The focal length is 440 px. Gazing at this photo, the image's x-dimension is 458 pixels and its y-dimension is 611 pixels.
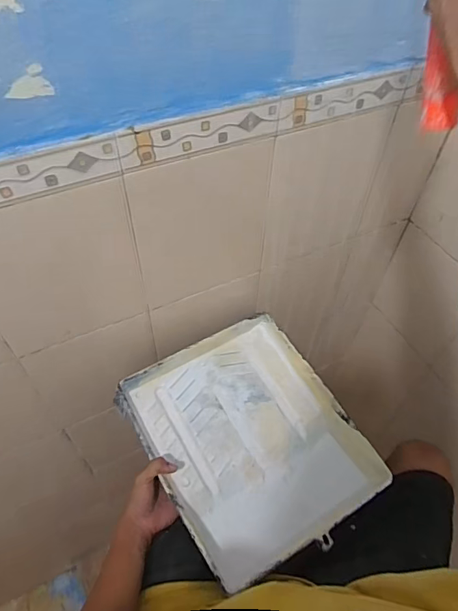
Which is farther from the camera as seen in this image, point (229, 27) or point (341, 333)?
point (341, 333)

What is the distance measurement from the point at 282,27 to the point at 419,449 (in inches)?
25.86

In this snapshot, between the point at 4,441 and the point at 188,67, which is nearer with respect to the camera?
the point at 188,67

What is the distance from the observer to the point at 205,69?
0.446 metres

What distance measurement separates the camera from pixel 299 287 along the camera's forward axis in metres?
0.819

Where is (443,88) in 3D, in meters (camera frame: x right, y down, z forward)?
(0.167, -0.168, 0.341)

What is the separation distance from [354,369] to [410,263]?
30.2cm

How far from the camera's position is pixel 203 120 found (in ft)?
1.592

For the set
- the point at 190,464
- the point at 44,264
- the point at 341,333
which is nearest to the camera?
the point at 44,264

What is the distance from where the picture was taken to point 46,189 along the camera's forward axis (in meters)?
0.456

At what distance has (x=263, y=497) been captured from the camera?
2.171 feet

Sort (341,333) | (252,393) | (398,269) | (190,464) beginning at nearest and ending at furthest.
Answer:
1. (190,464)
2. (252,393)
3. (398,269)
4. (341,333)

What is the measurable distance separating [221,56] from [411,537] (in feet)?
2.212

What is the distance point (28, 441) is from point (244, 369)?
1.409 ft

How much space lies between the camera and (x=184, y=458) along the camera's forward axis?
661 millimetres

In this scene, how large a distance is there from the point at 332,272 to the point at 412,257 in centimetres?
16.9

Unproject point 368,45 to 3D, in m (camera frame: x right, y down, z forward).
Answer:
(0.166, -0.309, 0.522)

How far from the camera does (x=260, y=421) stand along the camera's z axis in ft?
2.318

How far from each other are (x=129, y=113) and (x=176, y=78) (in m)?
0.059

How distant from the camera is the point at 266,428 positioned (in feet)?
2.303

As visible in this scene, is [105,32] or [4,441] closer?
[105,32]

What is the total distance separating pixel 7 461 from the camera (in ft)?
2.681

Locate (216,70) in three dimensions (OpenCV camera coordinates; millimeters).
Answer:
(-12, -242, 452)
